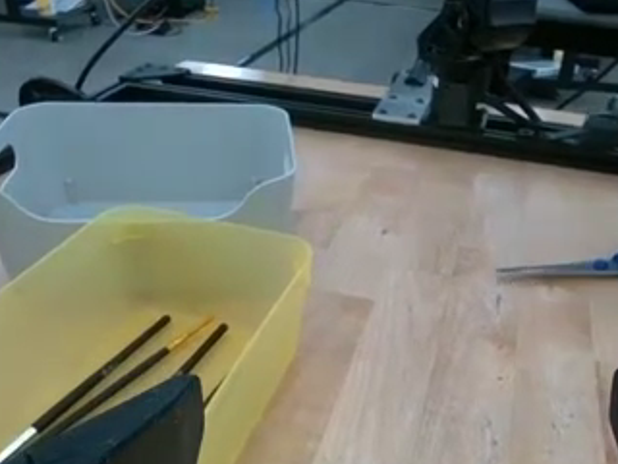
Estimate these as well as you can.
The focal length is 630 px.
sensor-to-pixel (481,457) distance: 29.3 centimeters.
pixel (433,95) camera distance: 64.9 centimeters.
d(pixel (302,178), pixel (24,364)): 31.0 centimeters.
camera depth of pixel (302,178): 56.5 centimeters.
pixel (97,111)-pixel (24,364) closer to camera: Pixel (24,364).
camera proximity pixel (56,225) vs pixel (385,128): Pixel (56,225).
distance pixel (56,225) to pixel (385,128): 37.5 centimeters.
